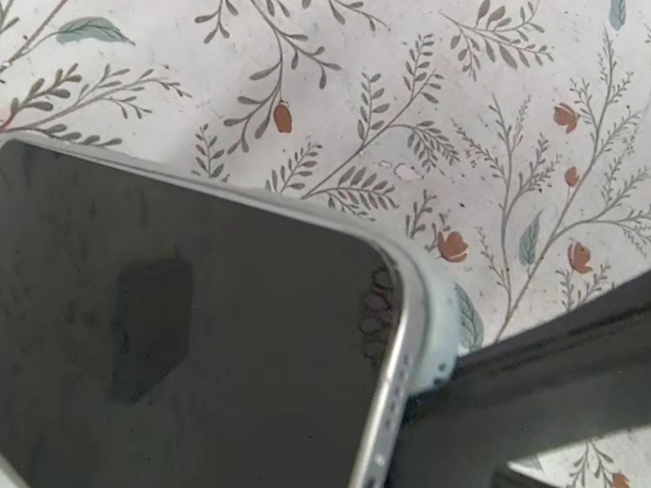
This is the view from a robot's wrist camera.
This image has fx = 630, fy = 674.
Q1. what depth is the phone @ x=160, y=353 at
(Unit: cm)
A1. 11.7 cm

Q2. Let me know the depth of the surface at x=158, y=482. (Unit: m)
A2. 0.113 m

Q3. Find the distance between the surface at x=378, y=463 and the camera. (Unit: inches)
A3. 3.7 in

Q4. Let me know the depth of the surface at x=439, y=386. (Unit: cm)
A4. 10.7 cm

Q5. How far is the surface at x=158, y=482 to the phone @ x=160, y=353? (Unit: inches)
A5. 0.8 in

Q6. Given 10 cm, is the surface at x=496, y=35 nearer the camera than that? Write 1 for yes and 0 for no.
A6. 0

